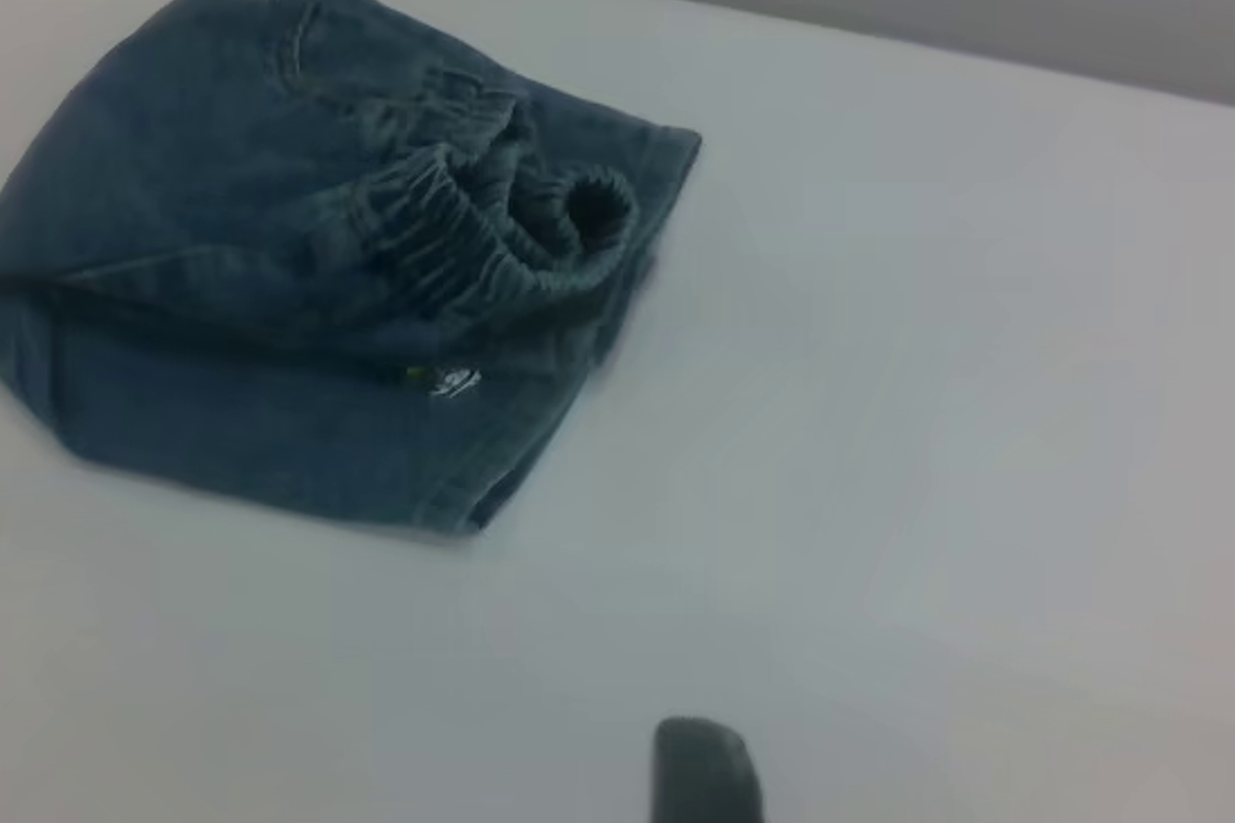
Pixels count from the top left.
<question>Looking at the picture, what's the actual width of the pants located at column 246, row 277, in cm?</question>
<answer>about 25.7 cm</answer>
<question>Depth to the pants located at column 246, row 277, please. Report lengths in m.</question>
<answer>about 0.542 m</answer>
